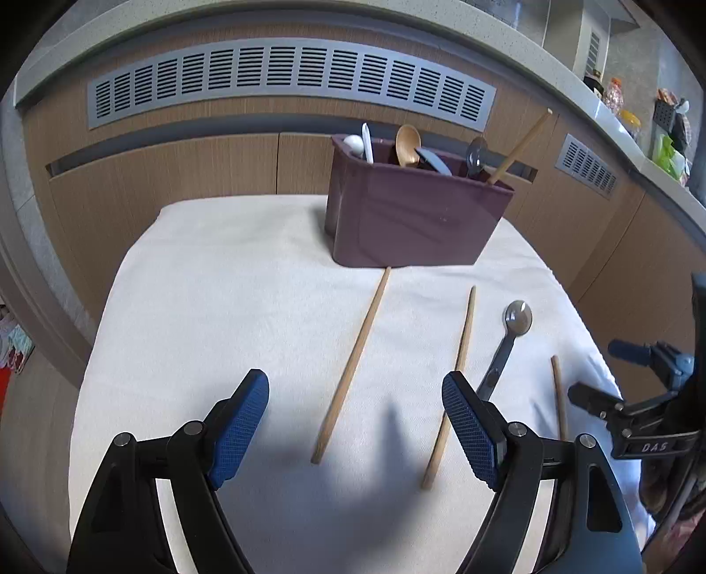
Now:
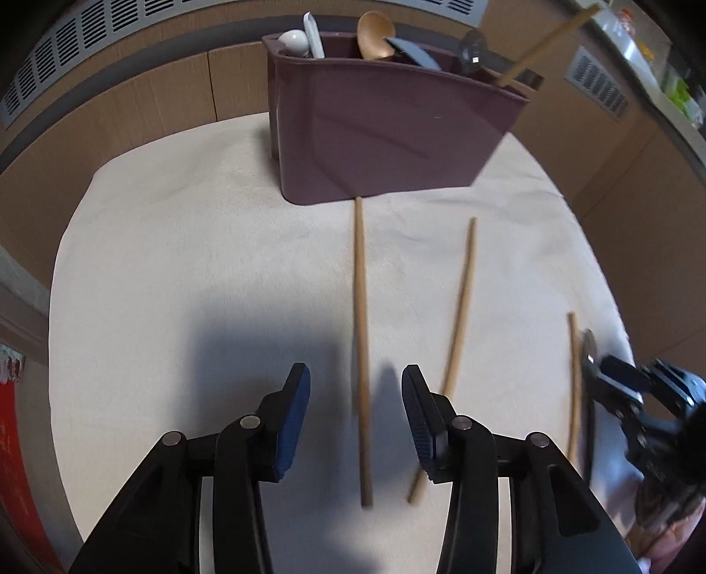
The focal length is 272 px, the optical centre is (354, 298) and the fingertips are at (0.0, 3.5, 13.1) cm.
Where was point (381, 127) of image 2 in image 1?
[409, 216]
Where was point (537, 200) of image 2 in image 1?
[528, 274]
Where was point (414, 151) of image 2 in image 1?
[431, 235]
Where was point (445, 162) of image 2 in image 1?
[453, 246]
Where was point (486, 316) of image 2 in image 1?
[481, 355]
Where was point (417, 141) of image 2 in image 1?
[433, 227]
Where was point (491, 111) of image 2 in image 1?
[488, 202]
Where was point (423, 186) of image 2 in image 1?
[436, 264]
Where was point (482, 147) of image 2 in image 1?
[482, 234]
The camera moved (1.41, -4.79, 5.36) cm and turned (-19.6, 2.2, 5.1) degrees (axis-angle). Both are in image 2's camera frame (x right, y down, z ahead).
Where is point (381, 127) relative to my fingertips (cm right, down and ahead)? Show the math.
Same point in image 1: (409, 216)
Lens distortion: too large to triangulate
Depth by eye ≈ 13.7 cm
Right of the camera ≈ 1.6 cm
Down from the camera ≈ -10.1 cm
From the fingertips = (right, down, depth) - fingertips = (1.6, -10.1, 13.7) - (0.0, 3.5, 13.1) = (1.6, -13.6, 0.6) cm
Between the fingers? no
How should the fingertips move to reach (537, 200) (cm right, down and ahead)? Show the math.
Same point in image 1: (528, 274)
Lens distortion: too large to triangulate
Depth by eye ≈ 22.8 cm
Right of the camera ≈ 19.6 cm
Down from the camera ≈ -10.5 cm
From the fingertips = (right, down, depth) - fingertips = (19.6, -10.5, 22.8) - (0.0, 3.5, 13.1) = (19.6, -14.0, 9.7) cm
Between the fingers? no
